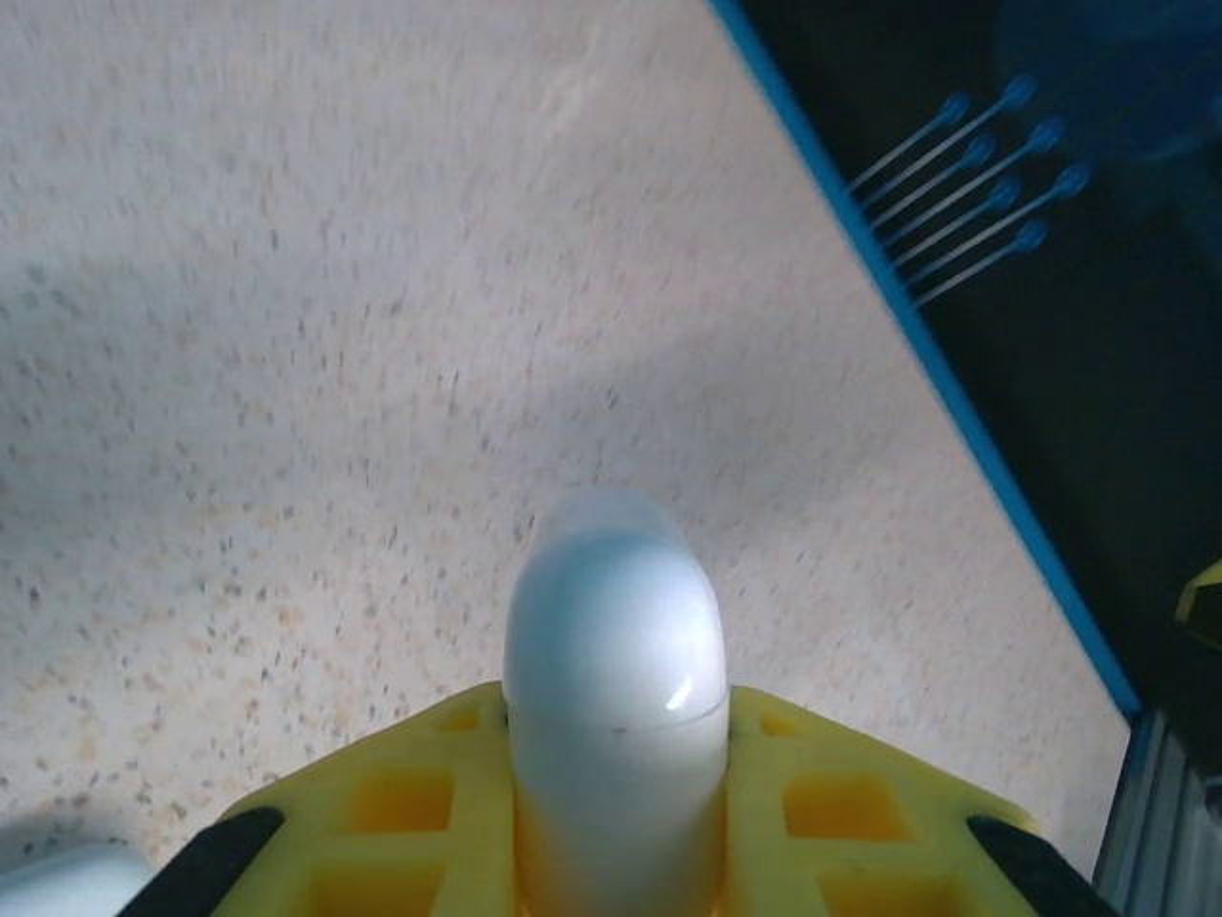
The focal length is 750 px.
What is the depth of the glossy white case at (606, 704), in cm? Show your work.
Actual span ≈ 2.2 cm
Opposite edges: (508, 714), (728, 693)
Apparent span = √((728 − 508)² + (714 − 693)²) = 221 px
Distance = focal length × actual span ÷ apparent span = 750 × 2.2 ÷ 221 = 7.5 cm
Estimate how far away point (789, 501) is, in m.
0.383
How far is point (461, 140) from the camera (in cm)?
33.8
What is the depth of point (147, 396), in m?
0.214
